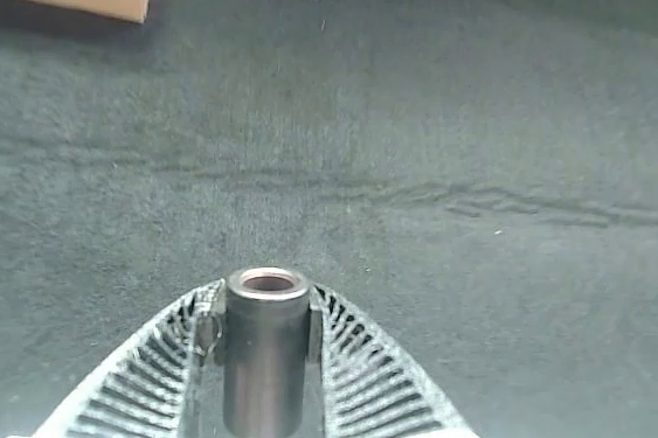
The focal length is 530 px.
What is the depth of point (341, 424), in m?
0.09
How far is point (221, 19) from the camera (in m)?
0.28
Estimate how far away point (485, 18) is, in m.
0.33
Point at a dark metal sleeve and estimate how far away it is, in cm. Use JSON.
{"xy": [262, 349], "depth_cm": 11.5}
